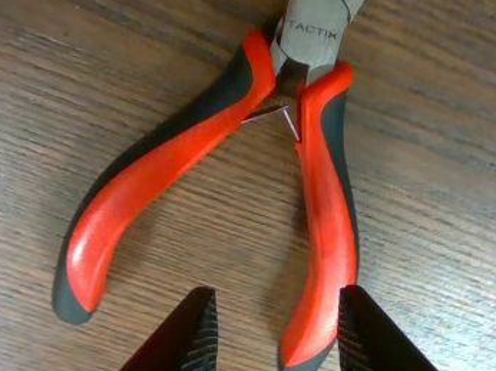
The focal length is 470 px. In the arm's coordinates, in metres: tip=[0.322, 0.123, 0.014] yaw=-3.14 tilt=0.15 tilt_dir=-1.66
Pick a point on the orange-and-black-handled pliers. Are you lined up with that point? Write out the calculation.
Orange-and-black-handled pliers: at (175, 145)
Going straight down, the gripper lands at: (276, 243)
Gap right in the image ≈ -0.022 m
Gap up in the image ≈ 0.030 m
Image right, in the arm's axes = (cos(yaw), sin(yaw)) = (cos(-3.14), sin(-3.14)) = (-1.000, -0.002)
Image up, in the arm's axes = (-sin(yaw), cos(yaw)) = (0.002, -1.000)
Move = gap right × image right + gap up × image up = -0.022 × (-1.000, -0.002) + 0.030 × (0.002, -1.000) = (0.022, -0.030) m
Goal = tip + move = (0.322, 0.123) + (0.022, -0.030) = (0.344, 0.093) m
Distance to move = √(0.022² + (-0.030)²) = 0.037 m
Lined up (within 0.02 m)? 0.037 ≥ 0.02, so no
